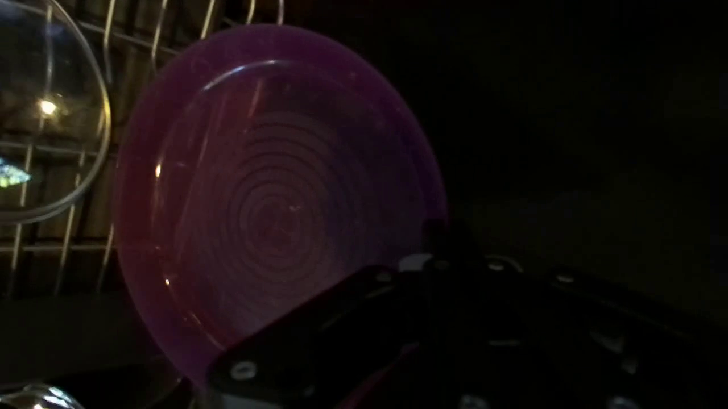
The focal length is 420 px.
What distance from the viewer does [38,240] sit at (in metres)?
0.328

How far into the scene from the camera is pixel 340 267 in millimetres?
200

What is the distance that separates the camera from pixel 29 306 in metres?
0.332

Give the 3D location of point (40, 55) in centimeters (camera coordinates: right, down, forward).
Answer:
(-20.8, -9.6, 26.6)

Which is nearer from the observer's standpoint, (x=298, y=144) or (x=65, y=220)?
(x=298, y=144)

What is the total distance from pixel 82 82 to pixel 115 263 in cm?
16.5

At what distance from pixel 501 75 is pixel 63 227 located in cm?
34.7

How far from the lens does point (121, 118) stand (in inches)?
12.10

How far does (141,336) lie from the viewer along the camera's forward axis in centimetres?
33.6

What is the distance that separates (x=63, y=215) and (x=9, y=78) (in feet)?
0.363

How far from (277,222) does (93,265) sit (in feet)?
0.842

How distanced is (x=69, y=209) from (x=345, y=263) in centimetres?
26.3

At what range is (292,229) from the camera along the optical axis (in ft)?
0.659

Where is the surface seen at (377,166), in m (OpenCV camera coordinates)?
(0.005, -0.018, 0.190)

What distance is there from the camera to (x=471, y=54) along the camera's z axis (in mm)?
250

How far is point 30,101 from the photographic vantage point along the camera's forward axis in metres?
0.276

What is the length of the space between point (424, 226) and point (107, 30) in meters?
0.258

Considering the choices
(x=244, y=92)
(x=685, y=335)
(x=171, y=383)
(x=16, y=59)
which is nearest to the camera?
(x=685, y=335)

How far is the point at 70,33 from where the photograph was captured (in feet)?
0.878

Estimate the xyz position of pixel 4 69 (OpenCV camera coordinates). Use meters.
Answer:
(-0.225, -0.086, 0.260)

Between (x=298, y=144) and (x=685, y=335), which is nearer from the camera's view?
(x=685, y=335)

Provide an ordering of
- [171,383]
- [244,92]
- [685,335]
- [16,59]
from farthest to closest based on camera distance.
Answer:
1. [171,383]
2. [16,59]
3. [244,92]
4. [685,335]

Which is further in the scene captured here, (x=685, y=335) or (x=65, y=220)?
(x=65, y=220)
